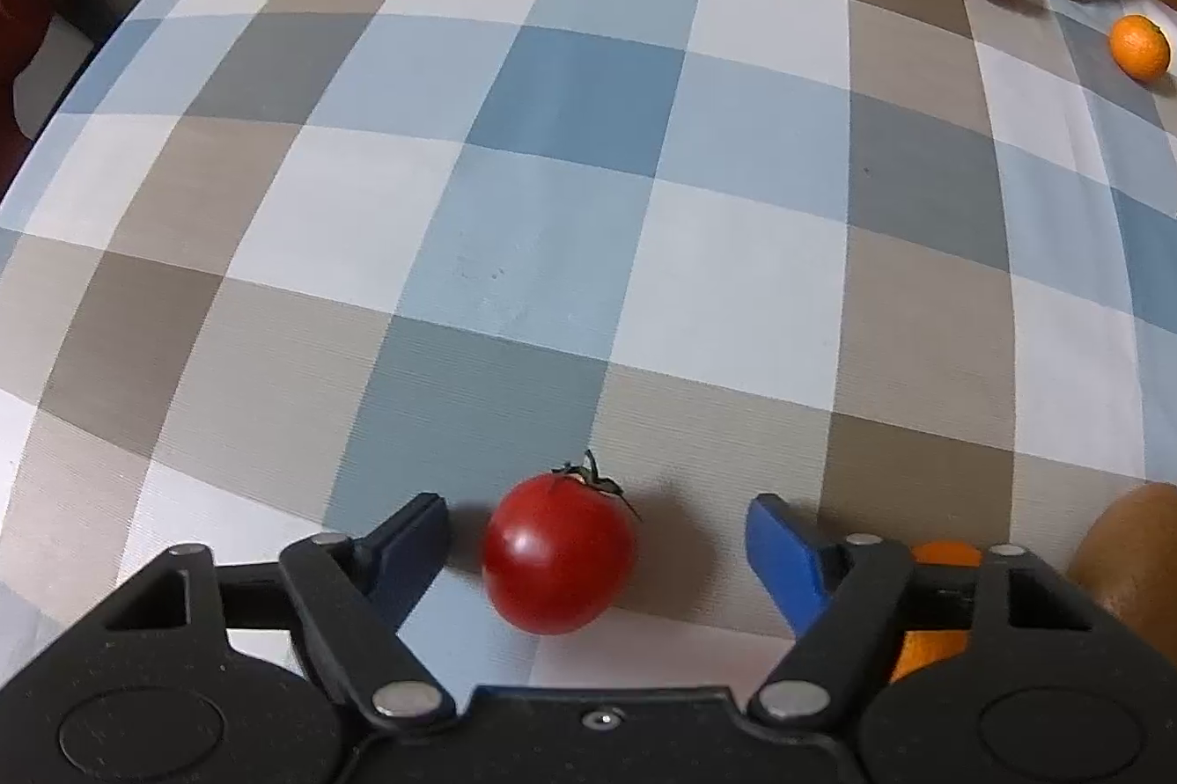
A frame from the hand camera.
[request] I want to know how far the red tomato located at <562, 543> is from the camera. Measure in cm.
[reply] ~13.6 centimetres
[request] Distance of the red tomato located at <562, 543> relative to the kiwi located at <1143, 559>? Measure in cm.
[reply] ~15.2 centimetres
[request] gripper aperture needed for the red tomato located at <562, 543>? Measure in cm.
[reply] ~3.7 centimetres
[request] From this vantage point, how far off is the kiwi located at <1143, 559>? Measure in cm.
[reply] ~12.2 centimetres
